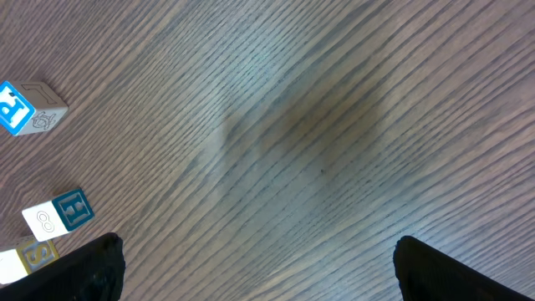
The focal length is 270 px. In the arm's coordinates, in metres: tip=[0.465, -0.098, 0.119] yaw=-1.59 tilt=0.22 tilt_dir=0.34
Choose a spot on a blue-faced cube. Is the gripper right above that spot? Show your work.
Blue-faced cube: at (34, 108)
Going straight down, the gripper lands at: (278, 159)
Error right in the image ≈ -0.184 m
Error up in the image ≈ 0.041 m
Image right, in the arm's axes = (cos(yaw), sin(yaw)) = (cos(-1.59), sin(-1.59)) = (-0.019, -1.000)
Image up, in the arm's axes = (-sin(yaw), cos(yaw)) = (1.000, -0.019)
Move = error right × image right + error up × image up = -0.184 × (-0.019, -1.000) + 0.041 × (1.000, -0.019) = (0.044, 0.183) m
New position = tip + move = (0.465, -0.098) + (0.044, 0.183) = (0.509, 0.085) m
Length of the move = √(0.044² + 0.183²) = 0.188 m
Lined up (within 0.02 m)? 0.188 ≥ 0.02, so no
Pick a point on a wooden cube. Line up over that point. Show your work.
Wooden cube: at (28, 254)
Going straight down, the gripper lands at: (278, 159)
Error right in the image ≈ -0.220 m
Error up in the image ≈ -0.089 m
Image right, in the arm's axes = (cos(yaw), sin(yaw)) = (cos(-1.59), sin(-1.59)) = (-0.019, -1.000)
Image up, in the arm's axes = (-sin(yaw), cos(yaw)) = (1.000, -0.019)
Move = error right × image right + error up × image up = -0.220 × (-0.019, -1.000) + (-0.089) × (1.000, -0.019) = (-0.085, 0.222) m
New position = tip + move = (0.465, -0.098) + (-0.085, 0.222) = (0.380, 0.124) m
Length of the move = √((-0.085)² + 0.222²) = 0.238 m
Lined up to begin with (within 0.02 m)? 0.238 ≥ 0.02, so no
